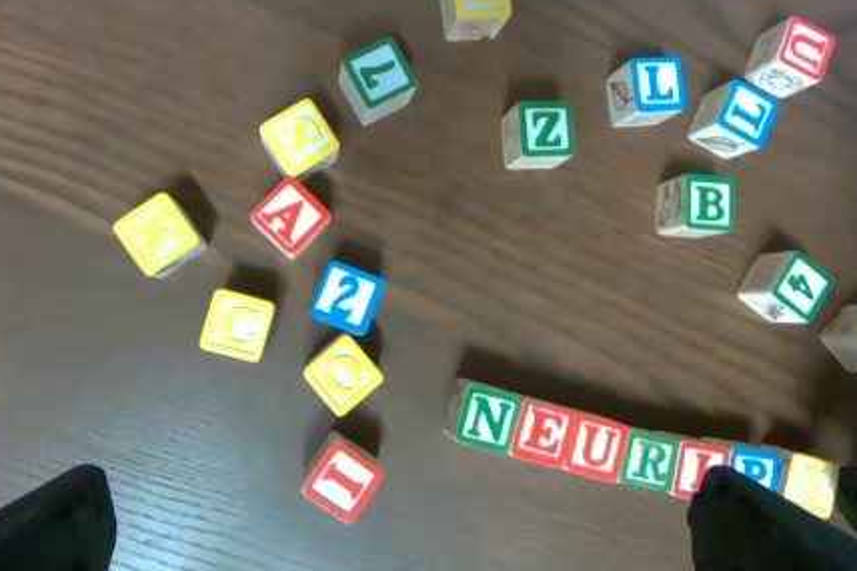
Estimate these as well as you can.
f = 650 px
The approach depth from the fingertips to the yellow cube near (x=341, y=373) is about 19.6 centimetres.
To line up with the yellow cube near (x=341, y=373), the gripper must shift left.
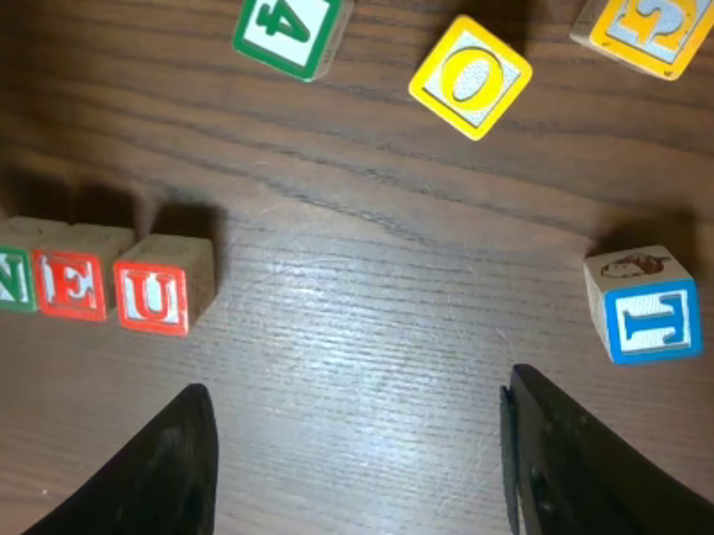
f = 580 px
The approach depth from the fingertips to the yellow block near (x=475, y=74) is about 11.3 centimetres.
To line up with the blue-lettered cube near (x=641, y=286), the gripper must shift right.
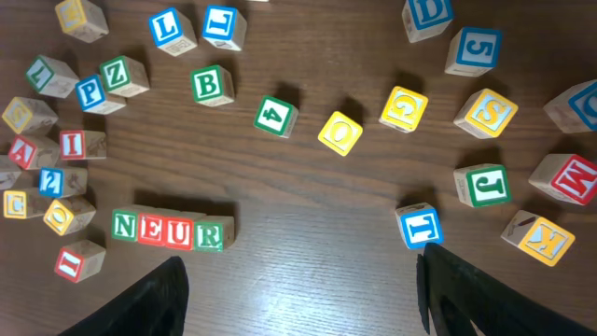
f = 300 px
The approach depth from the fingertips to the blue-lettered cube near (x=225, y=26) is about 23.4 centimetres.
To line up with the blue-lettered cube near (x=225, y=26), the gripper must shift left.
